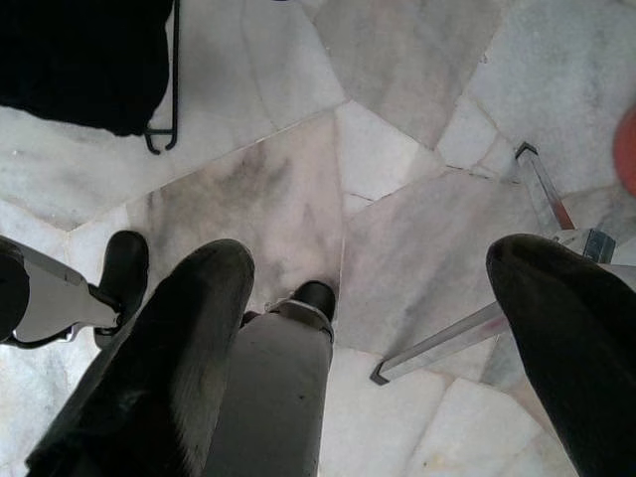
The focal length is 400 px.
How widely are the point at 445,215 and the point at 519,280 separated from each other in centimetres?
52.0

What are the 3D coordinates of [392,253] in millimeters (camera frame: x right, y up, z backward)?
(107, -29, -589)

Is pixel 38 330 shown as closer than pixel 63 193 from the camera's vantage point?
Yes

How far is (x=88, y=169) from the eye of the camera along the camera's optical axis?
0.601 metres

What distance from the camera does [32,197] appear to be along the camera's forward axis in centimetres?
60.8

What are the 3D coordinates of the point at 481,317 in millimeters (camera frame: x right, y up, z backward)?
(145, -74, -356)

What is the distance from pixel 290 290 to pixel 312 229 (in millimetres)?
98

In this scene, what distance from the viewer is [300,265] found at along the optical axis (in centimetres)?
59.6

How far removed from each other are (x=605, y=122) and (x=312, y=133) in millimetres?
423

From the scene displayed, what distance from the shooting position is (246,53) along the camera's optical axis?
0.585 meters

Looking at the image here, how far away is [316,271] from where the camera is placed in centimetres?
59.5

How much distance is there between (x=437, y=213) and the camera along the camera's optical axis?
1.921 feet

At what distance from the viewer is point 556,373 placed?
7.4 centimetres

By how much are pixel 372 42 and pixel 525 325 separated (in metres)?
0.581

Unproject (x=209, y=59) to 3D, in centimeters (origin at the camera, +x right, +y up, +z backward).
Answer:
(-16.3, 25.9, -58.7)

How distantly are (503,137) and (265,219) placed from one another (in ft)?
1.207

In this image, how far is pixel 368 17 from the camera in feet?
1.900

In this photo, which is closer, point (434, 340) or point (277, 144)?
point (434, 340)

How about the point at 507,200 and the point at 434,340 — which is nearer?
the point at 434,340

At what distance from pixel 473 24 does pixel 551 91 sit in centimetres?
14.9

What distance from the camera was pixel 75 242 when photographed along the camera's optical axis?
609 millimetres
